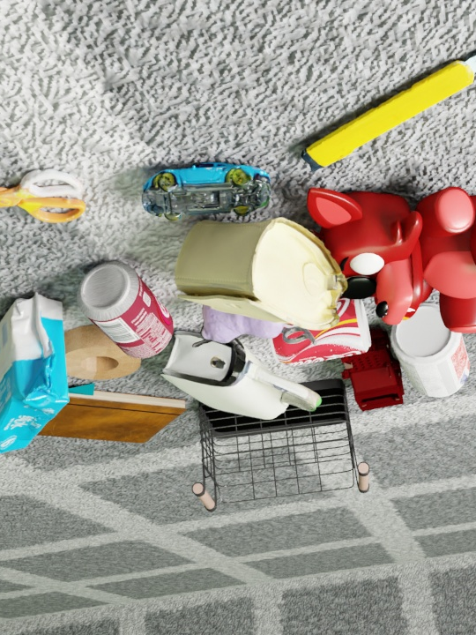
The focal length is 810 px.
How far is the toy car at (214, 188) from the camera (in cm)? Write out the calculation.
Opposite edges: (142, 194), (271, 186)
True size ≈ 10.5 cm
Size in pixels = √((271 - 142)² + (194 - 186)²) = 129 px
Distance from the camera = focal length · true size / size in pixels = 810 · 10.5 / 129 = 65.9 cm
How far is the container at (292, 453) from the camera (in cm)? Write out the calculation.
Opposite edges: (193, 488), (370, 467)
True size ≈ 25.5 cm
Size in pixels = √((370 - 193)² + (488 - 467)²) = 178 px
Distance from the camera = focal length · true size / size in pixels = 810 · 25.5 / 178 = 116.0 cm
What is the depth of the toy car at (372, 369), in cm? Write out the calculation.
Opposite edges: (373, 327), (372, 409)
True size ≈ 10.3 cm
Size in pixels = √((373 - 372)² + (409 - 327)²) = 82 px
Distance from the camera = focal length · true size / size in pixels = 810 · 10.3 / 82 = 101.7 cm
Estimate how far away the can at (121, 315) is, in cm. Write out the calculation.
Opposite edges: (91, 268), (160, 352)
True size ≈ 10.9 cm
Size in pixels = √((160 - 91)² + (352 - 268)²) = 109 px
Distance from the camera = focal length · true size / size in pixels = 810 · 10.9 / 109 = 81.0 cm
